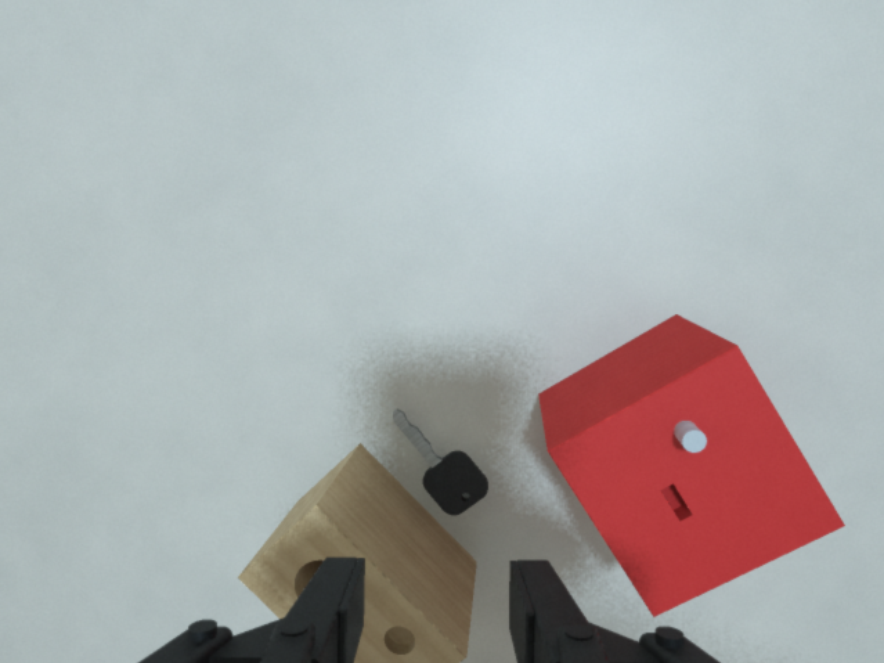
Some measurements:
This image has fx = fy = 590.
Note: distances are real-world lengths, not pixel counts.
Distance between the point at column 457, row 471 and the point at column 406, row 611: 0.06 m
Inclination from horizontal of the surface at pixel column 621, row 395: 90°
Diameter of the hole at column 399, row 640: 0.01 m
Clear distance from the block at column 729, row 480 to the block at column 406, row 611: 0.06 m
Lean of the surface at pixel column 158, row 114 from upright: 90°
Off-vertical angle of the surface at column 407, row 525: 0°
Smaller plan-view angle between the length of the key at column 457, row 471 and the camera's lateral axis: 50°
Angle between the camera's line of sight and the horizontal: 78°
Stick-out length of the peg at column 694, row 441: 0.01 m
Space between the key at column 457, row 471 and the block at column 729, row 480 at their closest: 0.04 m
